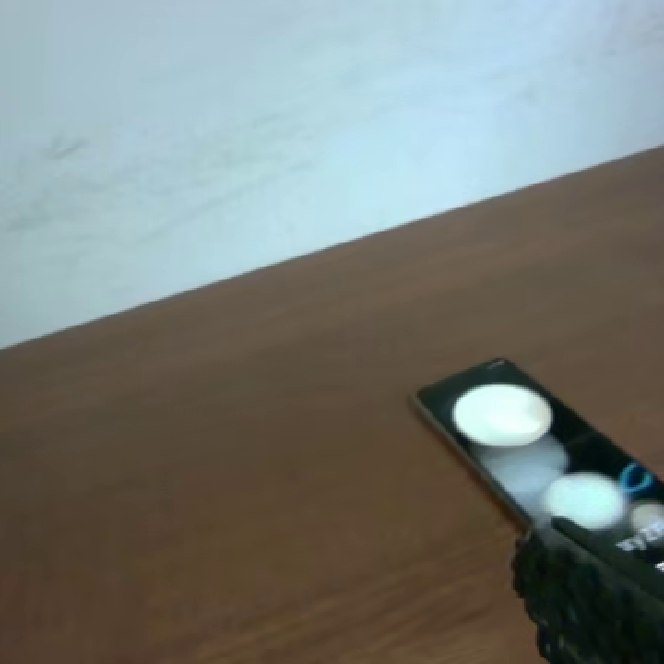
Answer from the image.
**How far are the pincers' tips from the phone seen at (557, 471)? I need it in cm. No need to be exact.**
28 cm.

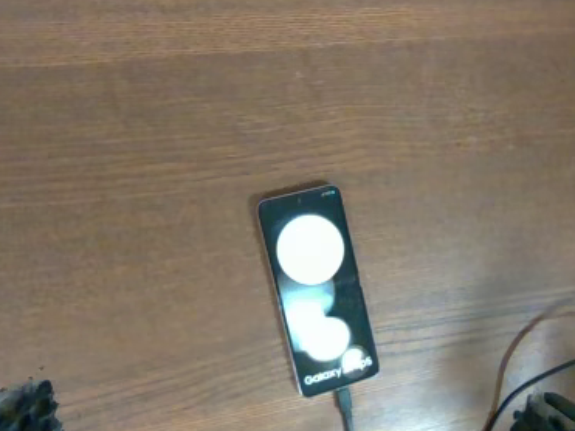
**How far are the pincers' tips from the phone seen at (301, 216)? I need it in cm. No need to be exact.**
32 cm.

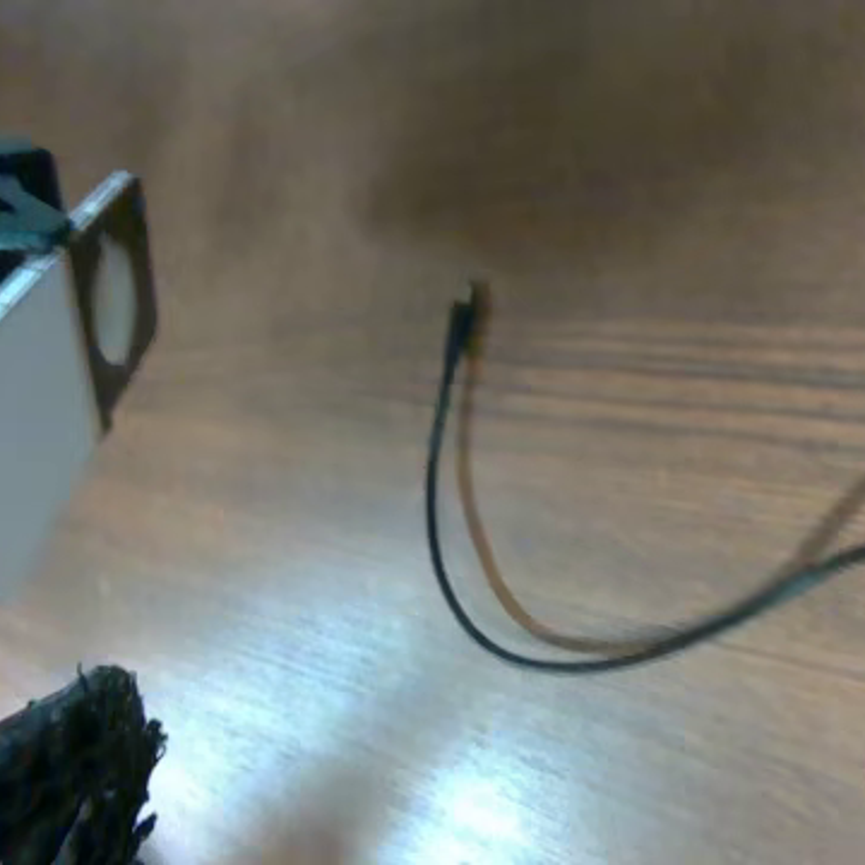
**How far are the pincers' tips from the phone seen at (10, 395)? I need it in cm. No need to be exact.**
19 cm.

